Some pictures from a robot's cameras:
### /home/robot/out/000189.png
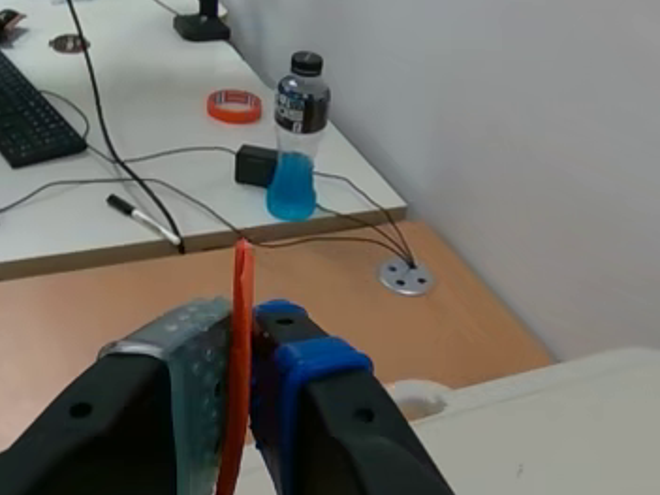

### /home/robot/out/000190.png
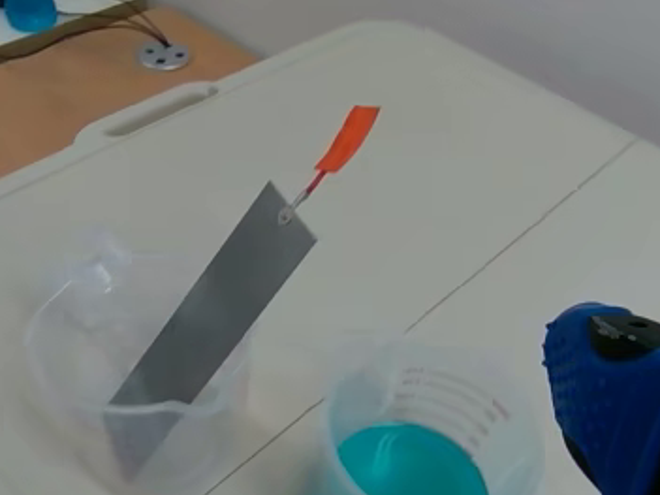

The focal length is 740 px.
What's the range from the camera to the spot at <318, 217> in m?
0.507
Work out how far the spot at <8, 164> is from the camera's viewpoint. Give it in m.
0.849
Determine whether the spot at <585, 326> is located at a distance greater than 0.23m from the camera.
No
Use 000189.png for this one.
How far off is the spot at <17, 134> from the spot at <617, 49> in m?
0.814
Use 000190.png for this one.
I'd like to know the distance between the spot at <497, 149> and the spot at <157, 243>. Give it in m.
0.277
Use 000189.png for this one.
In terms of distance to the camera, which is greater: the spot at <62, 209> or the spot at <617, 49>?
spot at <62, 209>
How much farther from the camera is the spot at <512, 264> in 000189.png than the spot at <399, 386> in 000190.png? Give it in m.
0.593
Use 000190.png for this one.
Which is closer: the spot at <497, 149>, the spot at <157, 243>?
spot at <157, 243>
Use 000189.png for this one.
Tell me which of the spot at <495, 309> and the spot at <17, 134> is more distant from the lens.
spot at <17, 134>
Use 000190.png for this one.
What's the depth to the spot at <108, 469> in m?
0.339
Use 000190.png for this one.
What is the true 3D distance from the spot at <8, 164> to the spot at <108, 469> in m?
0.609
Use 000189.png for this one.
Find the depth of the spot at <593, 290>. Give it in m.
0.815
